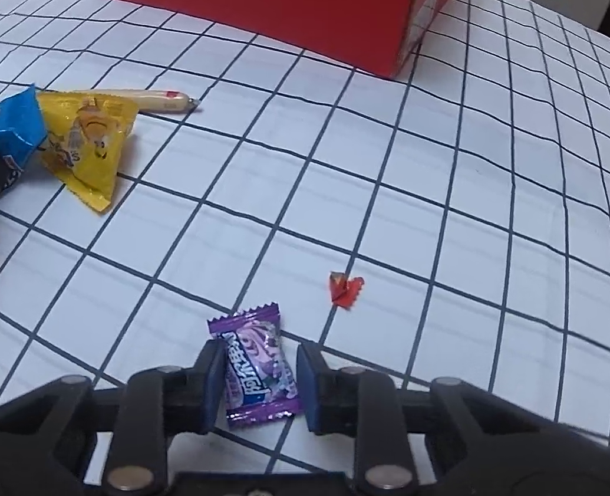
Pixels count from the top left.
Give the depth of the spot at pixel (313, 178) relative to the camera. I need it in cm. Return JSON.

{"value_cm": 22.4}

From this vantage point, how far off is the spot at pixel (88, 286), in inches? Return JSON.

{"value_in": 7.1}

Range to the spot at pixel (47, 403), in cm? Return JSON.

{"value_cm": 7.5}

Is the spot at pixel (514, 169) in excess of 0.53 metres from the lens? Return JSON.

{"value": false}

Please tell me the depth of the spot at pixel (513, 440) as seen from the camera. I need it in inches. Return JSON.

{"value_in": 2.5}

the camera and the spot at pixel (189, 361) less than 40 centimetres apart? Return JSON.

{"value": true}

